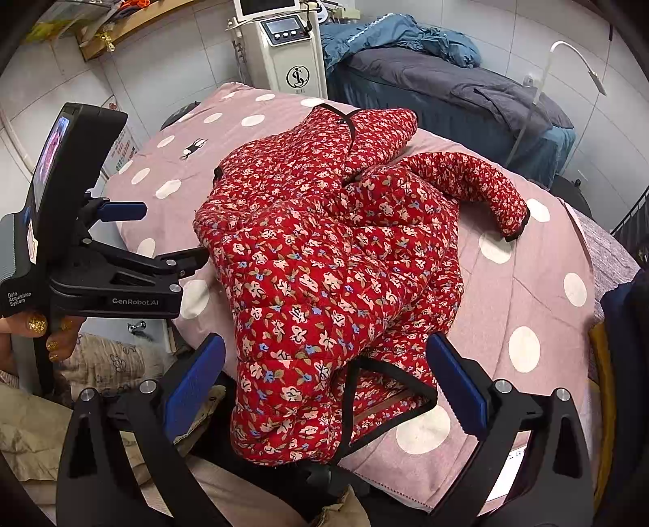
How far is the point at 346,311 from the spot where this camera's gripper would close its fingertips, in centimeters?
5.3

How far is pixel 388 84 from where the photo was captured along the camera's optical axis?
3.187 ft

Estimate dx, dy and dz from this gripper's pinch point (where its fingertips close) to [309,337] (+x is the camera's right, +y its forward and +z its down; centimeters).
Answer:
(-0.9, 2.9, 1.2)

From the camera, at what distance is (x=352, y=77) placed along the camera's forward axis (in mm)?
1158

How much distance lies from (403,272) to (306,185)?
0.153 meters

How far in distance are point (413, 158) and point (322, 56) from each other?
107.2 centimetres

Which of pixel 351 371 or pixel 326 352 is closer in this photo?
pixel 326 352

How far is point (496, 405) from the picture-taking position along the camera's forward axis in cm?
6.2

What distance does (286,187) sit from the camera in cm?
30.0

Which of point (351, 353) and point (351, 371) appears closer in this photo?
point (351, 353)

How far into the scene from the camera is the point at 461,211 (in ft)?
1.318

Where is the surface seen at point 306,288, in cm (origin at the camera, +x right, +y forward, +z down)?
(-1.1, 17.8, 1.8)

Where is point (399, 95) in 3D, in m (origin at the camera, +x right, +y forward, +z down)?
(0.365, 0.957, -0.795)

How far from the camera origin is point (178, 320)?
0.362 metres

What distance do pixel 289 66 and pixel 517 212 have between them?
118.6 centimetres

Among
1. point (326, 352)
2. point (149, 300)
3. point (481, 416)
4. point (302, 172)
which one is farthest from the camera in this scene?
point (302, 172)

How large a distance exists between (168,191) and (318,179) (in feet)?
1.406

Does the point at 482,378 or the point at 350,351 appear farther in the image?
the point at 350,351

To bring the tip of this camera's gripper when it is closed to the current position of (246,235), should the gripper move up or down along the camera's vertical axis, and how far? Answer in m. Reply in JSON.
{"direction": "up", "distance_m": 0.060}

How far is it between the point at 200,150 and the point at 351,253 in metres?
0.583

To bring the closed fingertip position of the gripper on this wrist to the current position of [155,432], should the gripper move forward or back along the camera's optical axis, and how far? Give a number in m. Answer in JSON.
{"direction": "back", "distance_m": 0.080}

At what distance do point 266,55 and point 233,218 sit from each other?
3.645 feet

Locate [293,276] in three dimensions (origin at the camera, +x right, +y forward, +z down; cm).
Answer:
(-2.1, 18.4, 1.0)

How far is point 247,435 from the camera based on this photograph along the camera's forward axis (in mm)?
142

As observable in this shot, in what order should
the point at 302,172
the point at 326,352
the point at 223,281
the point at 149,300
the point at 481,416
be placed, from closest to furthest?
the point at 481,416 < the point at 149,300 < the point at 326,352 < the point at 223,281 < the point at 302,172

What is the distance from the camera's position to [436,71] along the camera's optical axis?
30.75 inches

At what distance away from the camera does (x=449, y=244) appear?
255mm
